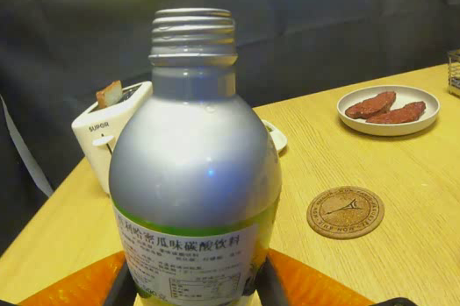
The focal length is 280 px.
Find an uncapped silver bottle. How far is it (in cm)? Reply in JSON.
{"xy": [194, 181], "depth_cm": 7.9}
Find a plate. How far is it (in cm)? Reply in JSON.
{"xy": [388, 110], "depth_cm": 49.0}
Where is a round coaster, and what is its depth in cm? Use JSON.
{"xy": [345, 211], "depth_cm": 28.8}
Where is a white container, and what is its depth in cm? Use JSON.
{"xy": [105, 130], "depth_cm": 42.9}
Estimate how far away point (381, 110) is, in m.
0.478
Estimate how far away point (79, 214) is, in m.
0.420
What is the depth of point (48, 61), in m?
0.745
